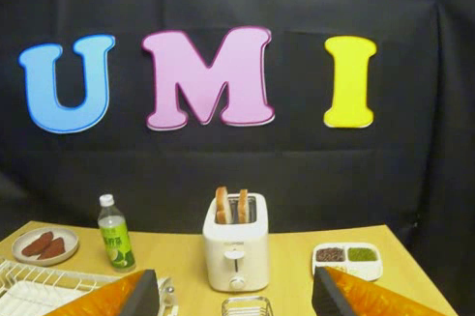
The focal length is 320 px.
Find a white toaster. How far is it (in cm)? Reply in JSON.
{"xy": [234, 243], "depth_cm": 52.9}
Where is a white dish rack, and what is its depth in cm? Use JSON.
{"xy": [19, 291], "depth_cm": 49.4}
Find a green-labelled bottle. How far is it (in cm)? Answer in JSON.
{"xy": [118, 247], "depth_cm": 61.8}
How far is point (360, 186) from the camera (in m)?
0.913
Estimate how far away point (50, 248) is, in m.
0.688
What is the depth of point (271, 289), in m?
0.576
